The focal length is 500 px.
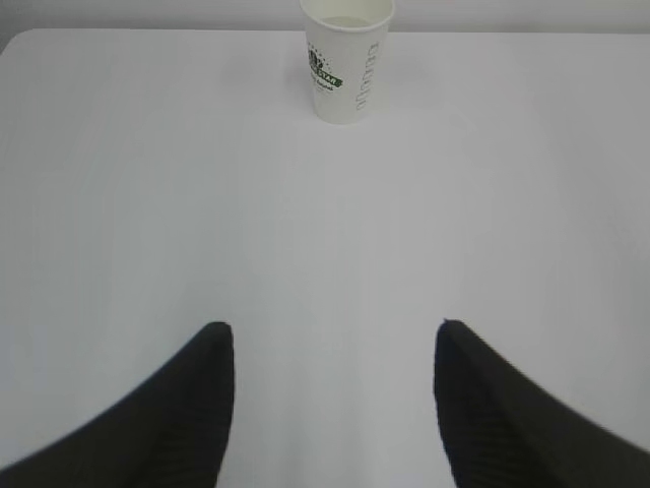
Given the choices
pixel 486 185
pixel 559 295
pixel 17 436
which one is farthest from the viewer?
pixel 486 185

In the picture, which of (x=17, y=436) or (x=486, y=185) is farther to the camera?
(x=486, y=185)

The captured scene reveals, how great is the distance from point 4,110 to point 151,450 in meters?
0.56

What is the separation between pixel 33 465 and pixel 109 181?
43.3 centimetres

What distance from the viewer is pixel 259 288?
0.39m

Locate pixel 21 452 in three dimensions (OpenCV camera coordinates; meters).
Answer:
(-0.190, 0.141, 0.315)

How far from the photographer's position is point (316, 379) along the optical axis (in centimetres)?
34.8

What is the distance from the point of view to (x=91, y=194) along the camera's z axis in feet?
1.48

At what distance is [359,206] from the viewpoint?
44.9 centimetres

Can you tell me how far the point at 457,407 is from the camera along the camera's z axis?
0.336 ft

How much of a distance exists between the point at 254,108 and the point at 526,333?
344 mm

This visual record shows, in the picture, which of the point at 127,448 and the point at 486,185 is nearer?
the point at 127,448

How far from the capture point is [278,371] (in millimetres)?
352

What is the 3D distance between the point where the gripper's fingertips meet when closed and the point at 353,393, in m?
0.24

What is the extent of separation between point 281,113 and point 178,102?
0.366 feet

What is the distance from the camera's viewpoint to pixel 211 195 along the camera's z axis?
17.85 inches

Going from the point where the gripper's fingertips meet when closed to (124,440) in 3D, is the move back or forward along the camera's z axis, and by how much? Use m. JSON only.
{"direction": "back", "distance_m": 0.048}

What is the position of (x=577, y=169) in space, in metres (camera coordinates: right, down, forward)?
(0.242, -0.056, 0.484)

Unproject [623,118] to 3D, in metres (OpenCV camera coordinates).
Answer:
(0.314, -0.115, 0.531)

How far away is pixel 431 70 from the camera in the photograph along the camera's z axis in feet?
1.90

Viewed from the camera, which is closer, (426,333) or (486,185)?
(426,333)

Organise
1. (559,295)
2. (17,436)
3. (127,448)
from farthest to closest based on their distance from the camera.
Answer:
(559,295) > (17,436) > (127,448)

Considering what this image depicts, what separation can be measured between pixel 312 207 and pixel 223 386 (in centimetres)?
34.2

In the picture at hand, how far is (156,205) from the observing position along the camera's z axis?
0.44 metres

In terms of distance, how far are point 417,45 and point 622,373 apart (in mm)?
425

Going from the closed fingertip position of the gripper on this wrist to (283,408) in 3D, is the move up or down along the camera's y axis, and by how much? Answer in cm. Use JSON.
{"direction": "down", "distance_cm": 8.9}

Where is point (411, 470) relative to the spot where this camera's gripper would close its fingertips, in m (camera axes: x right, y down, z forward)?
(0.052, 0.119, 0.193)
